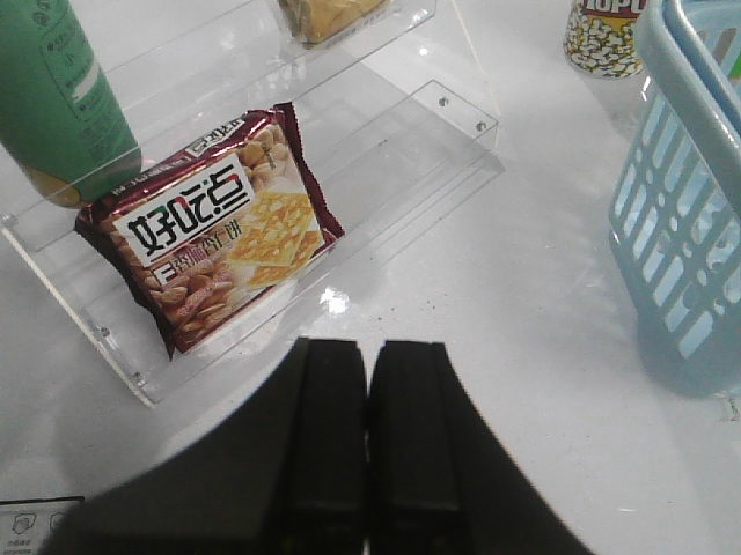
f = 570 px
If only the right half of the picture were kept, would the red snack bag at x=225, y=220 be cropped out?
yes
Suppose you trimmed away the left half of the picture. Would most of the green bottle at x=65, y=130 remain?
no
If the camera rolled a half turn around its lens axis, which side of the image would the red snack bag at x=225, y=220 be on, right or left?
right
